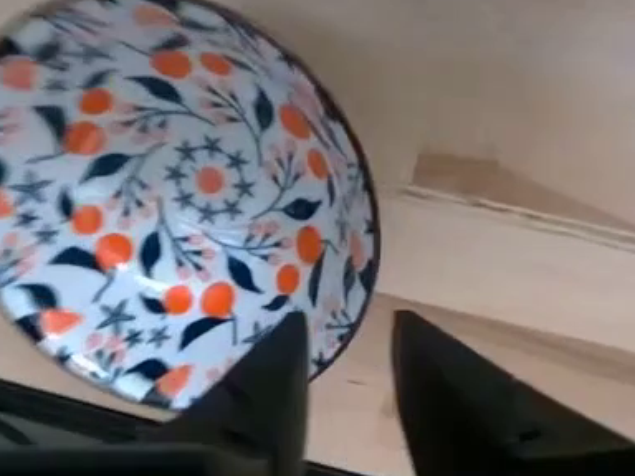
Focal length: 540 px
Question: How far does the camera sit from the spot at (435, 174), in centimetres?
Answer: Close to 18.7 centimetres.

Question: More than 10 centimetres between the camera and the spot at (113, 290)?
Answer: yep

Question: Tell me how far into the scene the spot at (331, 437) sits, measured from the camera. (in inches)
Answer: Roughly 9.6 inches from the viewpoint.

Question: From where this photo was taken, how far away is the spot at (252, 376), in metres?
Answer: It's about 0.075 metres away.

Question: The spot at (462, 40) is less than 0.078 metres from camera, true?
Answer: nope

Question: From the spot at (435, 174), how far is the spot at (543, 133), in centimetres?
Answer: Estimated: 3.6 centimetres.

